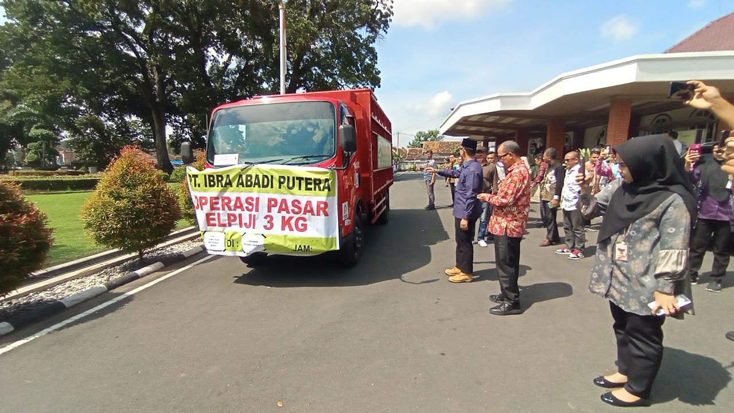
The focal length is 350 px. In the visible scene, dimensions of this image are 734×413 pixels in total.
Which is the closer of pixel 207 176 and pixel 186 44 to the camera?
pixel 207 176

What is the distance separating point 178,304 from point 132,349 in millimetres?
1043

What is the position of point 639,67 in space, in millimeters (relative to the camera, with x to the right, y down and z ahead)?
(7663, -3892, 9805)

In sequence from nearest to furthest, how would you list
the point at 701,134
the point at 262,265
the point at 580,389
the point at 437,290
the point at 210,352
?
1. the point at 580,389
2. the point at 210,352
3. the point at 437,290
4. the point at 262,265
5. the point at 701,134

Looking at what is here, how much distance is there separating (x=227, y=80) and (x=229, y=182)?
24.3 m

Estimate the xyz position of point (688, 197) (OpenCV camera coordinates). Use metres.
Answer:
(1.98, -0.05, 2.14)

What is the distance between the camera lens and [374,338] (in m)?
3.37

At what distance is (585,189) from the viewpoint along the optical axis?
3.59 metres

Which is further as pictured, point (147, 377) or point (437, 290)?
point (437, 290)

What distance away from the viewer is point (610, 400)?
7.91ft

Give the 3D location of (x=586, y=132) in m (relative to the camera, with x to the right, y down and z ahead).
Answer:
(13.73, -4.61, 21.84)

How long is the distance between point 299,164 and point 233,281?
2.00 metres

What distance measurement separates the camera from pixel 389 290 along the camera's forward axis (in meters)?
4.62

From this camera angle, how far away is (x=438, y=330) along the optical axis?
352 cm

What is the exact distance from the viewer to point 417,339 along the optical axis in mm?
3344

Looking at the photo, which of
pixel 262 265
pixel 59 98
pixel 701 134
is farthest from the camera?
pixel 59 98

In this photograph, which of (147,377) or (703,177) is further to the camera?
(703,177)

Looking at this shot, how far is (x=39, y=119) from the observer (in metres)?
26.5

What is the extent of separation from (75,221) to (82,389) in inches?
342

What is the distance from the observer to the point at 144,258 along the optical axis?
6.21 meters

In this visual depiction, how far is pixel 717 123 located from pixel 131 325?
1864cm

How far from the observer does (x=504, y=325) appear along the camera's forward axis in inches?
141

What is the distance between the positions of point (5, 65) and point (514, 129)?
48.9m
